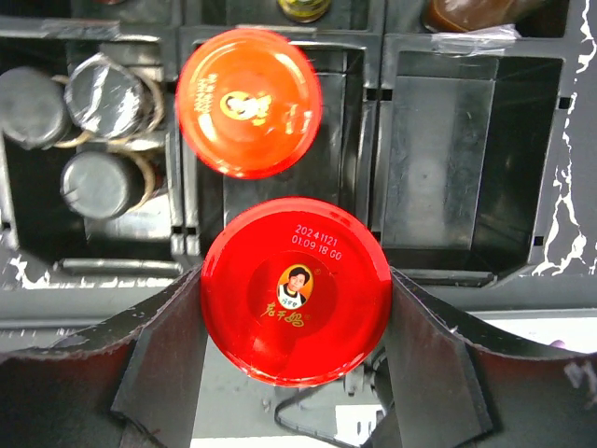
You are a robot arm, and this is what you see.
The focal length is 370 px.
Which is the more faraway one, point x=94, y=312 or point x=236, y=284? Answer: point x=94, y=312
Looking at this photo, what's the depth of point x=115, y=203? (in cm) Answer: 20.5
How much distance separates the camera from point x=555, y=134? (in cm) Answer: 23.0
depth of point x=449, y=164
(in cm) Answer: 30.9
